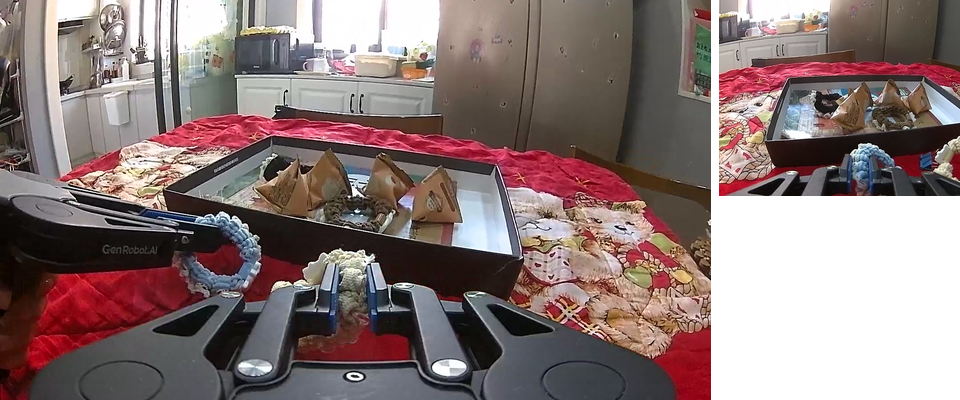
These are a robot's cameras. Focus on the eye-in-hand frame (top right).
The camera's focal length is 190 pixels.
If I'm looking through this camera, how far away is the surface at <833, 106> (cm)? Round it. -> Estimated at 31 cm.
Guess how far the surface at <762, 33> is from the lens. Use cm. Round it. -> The depth is 171 cm.
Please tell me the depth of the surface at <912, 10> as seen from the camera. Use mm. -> About 1299 mm.
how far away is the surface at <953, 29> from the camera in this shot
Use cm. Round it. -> 122 cm.
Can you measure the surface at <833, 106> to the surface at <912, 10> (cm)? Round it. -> About 137 cm.
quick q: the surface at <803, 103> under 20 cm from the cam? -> No.
